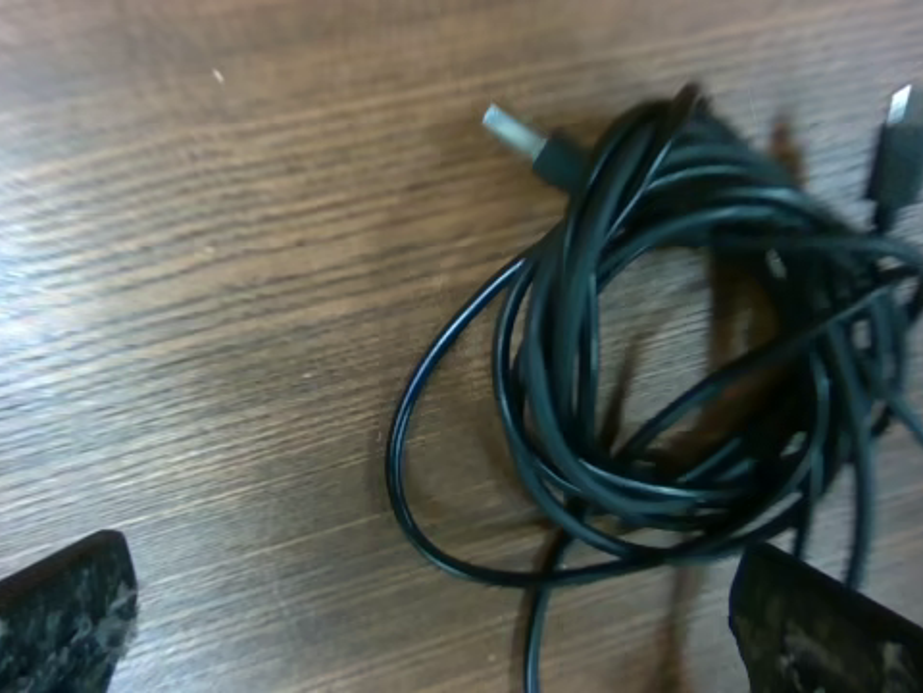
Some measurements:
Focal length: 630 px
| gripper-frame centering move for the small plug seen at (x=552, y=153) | right by 2 cm and up by 5 cm |
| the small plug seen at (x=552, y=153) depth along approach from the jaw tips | 6 cm |
